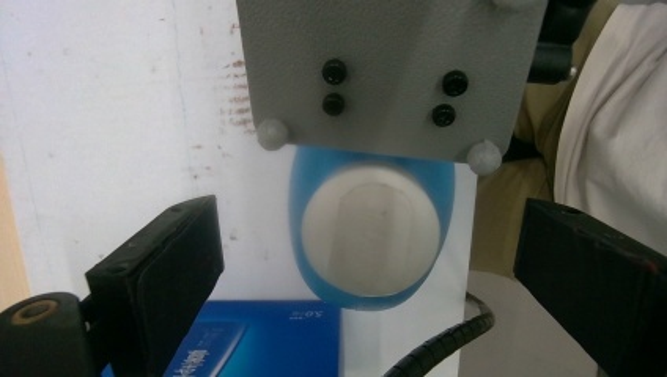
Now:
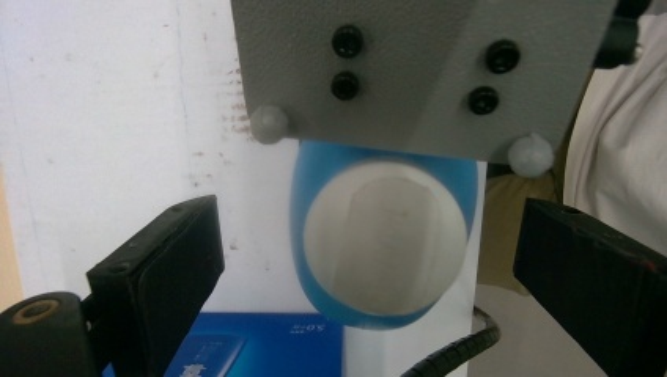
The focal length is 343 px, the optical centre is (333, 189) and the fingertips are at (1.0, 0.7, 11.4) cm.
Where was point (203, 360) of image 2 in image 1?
[206, 346]
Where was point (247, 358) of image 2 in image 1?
[248, 345]
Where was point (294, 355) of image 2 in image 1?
[294, 340]
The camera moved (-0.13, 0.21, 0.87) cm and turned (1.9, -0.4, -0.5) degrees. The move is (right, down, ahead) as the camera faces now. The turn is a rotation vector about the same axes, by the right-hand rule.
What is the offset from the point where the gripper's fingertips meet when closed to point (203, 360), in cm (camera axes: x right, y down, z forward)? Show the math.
Same point in image 1: (206, 346)
Lens distortion: small
With the camera's turn undone = (206, 346) rotated by (-1.9, 0.4, 0.5) degrees = (205, 358)
Parallax in x = 205 - 203 = 2 px, too small to triangulate
Estimated depth ≈ 30.1 cm
Right of the camera ≈ -11.5 cm
Down from the camera ≈ 15.2 cm
Offset = (right, down, depth) - fingertips = (-11.5, 15.2, 30.1) - (1.0, 0.7, 11.4) = (-12.5, 14.5, 18.7) cm
Would closing now pinch that exact spot? no
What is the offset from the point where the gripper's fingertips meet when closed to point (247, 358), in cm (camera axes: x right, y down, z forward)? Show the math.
Same point in image 1: (248, 345)
Lens distortion: small
With the camera's turn undone = (248, 345) rotated by (-1.9, 0.4, 0.5) degrees = (248, 358)
Parallax in x = 248 - 247 = 1 px, too small to triangulate
Estimated depth ≈ 30.4 cm
Right of the camera ≈ -7.7 cm
Down from the camera ≈ 15.2 cm
Offset = (right, down, depth) - fingertips = (-7.7, 15.2, 30.4) - (1.0, 0.7, 11.4) = (-8.7, 14.5, 19.0) cm
Would closing now pinch that exact spot? no
